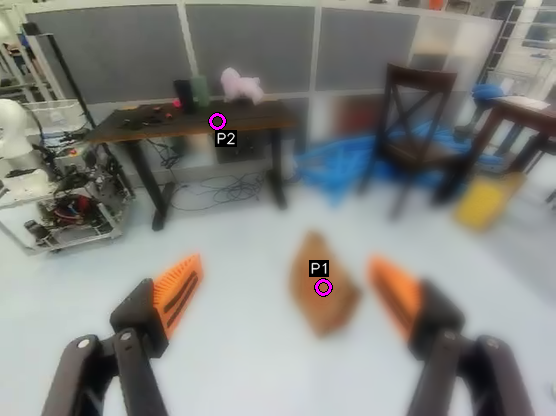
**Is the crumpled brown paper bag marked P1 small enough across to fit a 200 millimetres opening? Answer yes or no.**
no

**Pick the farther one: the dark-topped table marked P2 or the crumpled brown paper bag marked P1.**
the dark-topped table

